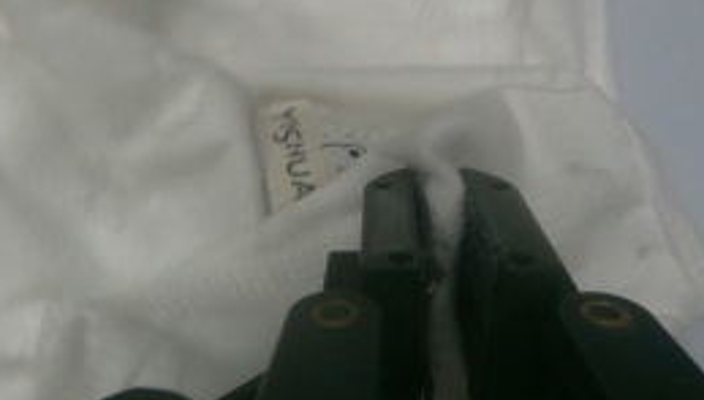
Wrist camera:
Input: Estimate how far from the lens the small label near (294, 156) is.
Output: 11.3 centimeters
Input: what is distance of the spot at (392, 330) to the camera
Output: 7.8 centimeters
Input: Please give distance of the white garment near (142, 137) from the spot at (520, 153).
Output: 7.2 centimeters
Input: For this image, determine the depth of the spot at (376, 281).
Output: 7.8 centimeters
Input: How far back from the lens is the spot at (520, 153)?
Output: 11.6 centimeters
